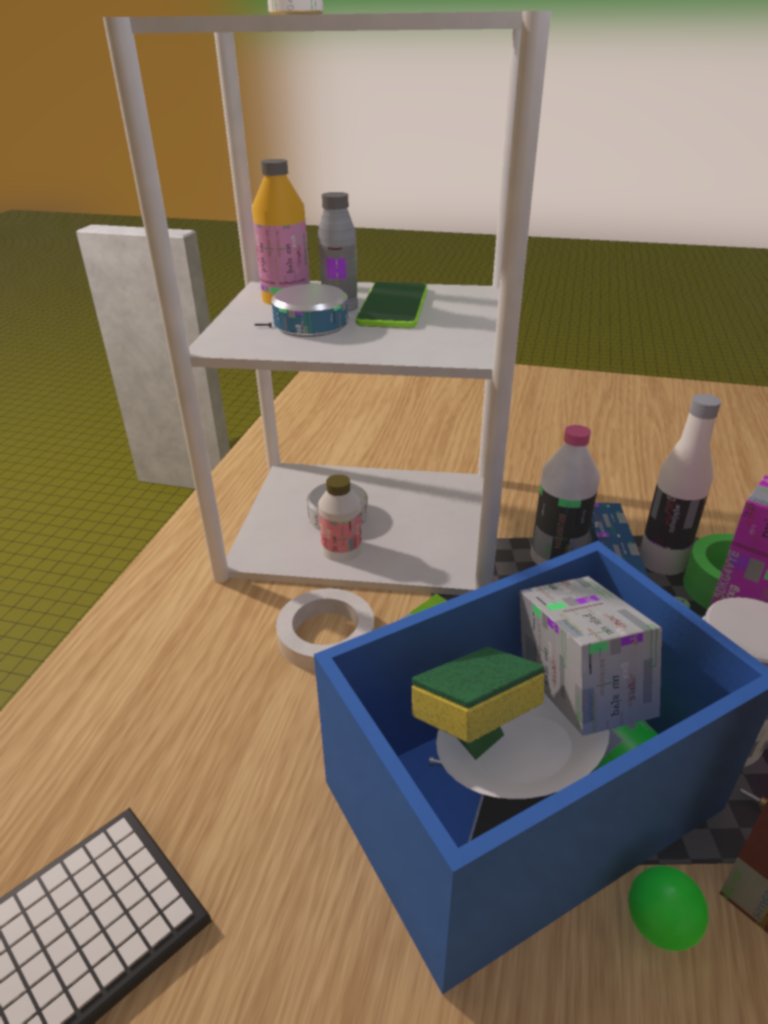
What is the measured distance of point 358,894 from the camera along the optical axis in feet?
1.869

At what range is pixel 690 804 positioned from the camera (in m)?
0.571

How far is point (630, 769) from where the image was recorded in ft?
1.535

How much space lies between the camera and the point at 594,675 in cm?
53.5

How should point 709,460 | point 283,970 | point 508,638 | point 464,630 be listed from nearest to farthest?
point 283,970 < point 464,630 < point 508,638 < point 709,460

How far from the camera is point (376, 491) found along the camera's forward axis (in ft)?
3.412

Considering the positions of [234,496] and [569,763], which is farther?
[234,496]

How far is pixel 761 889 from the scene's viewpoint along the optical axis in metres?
0.527

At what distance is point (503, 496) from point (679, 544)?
0.882ft

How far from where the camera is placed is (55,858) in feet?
1.959

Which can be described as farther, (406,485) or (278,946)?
(406,485)

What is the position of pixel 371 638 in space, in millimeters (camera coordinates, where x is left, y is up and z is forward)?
(10, -103, 569)

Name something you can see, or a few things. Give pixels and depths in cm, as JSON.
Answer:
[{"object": "bottle", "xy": [340, 520], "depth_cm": 86.6}]

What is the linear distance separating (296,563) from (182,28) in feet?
1.872

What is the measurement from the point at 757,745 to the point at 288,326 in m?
0.623

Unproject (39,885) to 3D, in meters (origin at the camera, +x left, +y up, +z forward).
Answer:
(0.277, -0.300, 0.562)

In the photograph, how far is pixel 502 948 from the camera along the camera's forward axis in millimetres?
522

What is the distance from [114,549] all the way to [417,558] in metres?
1.306
